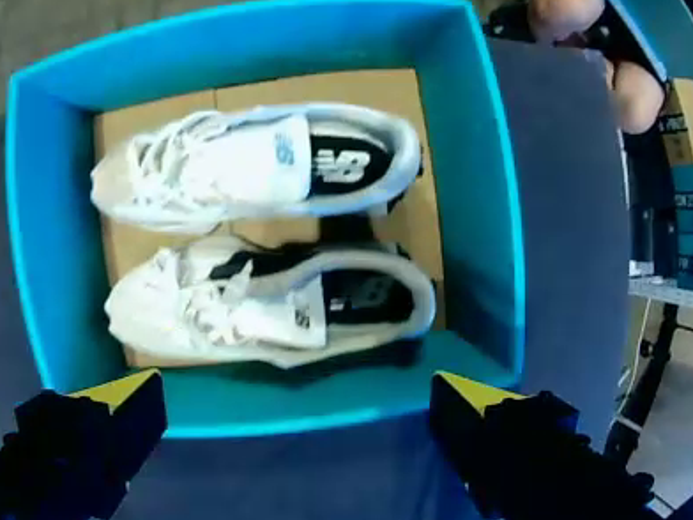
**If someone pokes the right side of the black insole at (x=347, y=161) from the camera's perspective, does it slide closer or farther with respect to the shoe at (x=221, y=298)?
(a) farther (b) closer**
(b)

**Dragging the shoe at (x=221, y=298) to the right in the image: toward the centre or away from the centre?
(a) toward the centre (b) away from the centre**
(a)

